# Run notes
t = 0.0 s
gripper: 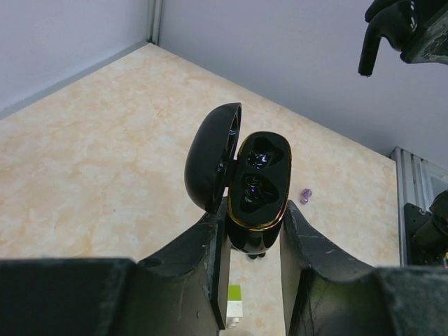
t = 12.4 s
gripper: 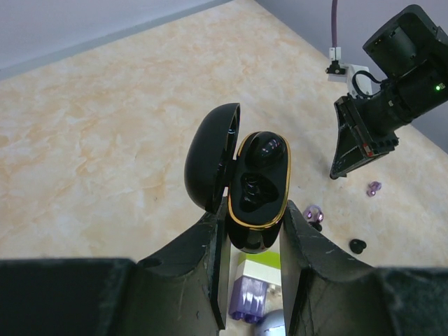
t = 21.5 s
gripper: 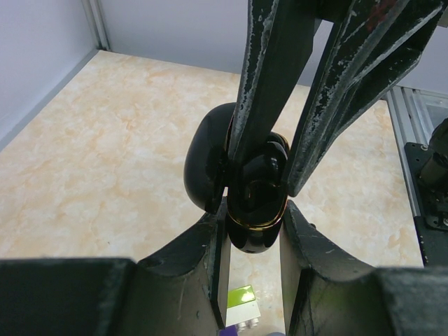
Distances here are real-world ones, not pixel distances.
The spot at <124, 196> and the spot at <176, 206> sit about 8 cm from each other.
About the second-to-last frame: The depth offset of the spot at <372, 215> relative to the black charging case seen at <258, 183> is 37 cm.
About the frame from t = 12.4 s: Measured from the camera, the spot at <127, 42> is 54 cm away.
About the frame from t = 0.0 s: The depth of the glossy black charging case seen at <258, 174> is 12 cm.
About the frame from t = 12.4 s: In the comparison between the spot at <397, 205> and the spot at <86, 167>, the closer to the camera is the spot at <86, 167>.
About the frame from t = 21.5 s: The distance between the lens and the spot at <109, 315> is 4 cm.
